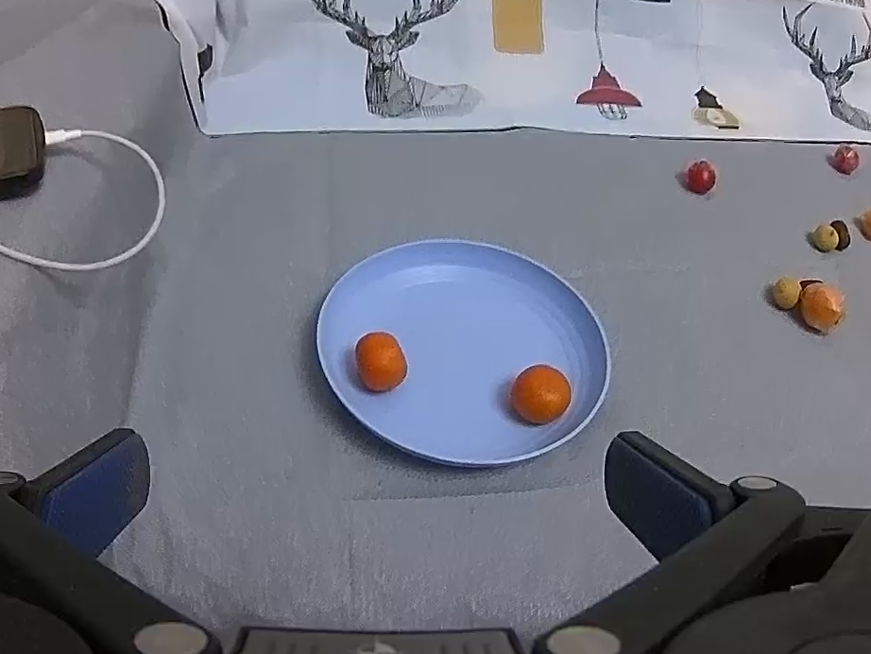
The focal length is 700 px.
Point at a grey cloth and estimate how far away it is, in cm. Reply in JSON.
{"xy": [233, 299], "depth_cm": 50.8}
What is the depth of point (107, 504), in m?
0.116
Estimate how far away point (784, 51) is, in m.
0.772
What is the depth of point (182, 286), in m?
0.513
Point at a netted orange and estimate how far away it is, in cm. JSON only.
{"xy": [821, 306], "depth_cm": 49.5}
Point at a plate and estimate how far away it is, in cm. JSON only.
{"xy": [460, 280], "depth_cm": 52.1}
